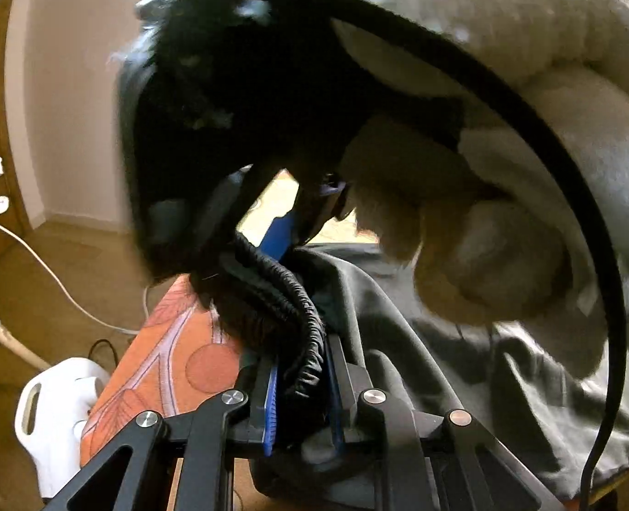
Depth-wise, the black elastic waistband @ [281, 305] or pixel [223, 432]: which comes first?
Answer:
Closer: pixel [223, 432]
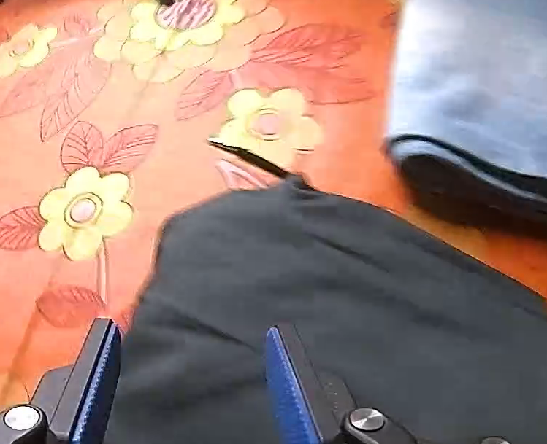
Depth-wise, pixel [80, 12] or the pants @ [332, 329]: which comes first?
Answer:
Closer: the pants @ [332, 329]
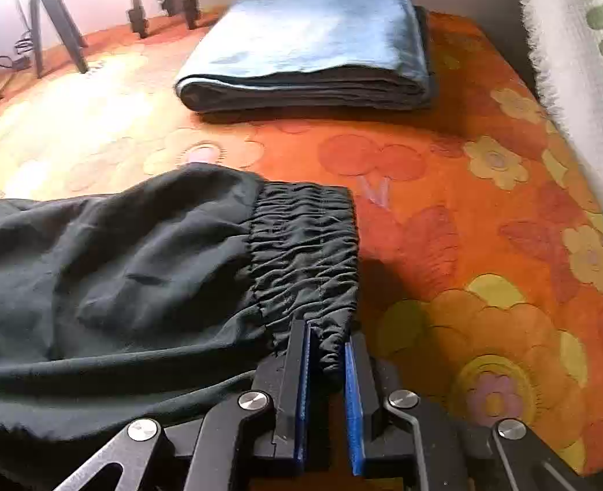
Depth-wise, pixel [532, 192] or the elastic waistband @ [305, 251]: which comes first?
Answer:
Closer: the elastic waistband @ [305, 251]
